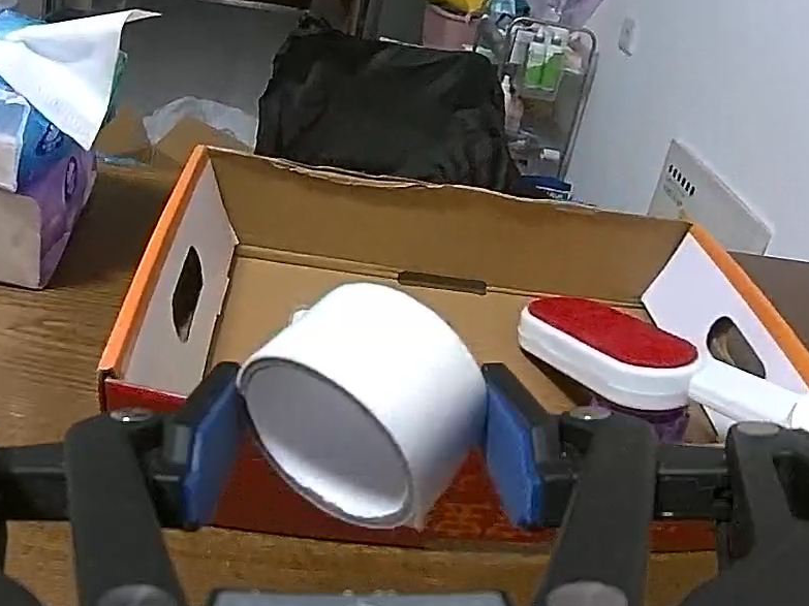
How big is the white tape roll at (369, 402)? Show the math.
Actual size ~ 4.1 cm
Edges: (293, 319), (445, 490)
Size in pixels = sqrt((445 - 293)**2 + (490 - 319)**2) = 229 px
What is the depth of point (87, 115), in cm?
41.4
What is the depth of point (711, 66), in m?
1.412
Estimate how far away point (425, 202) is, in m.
0.475
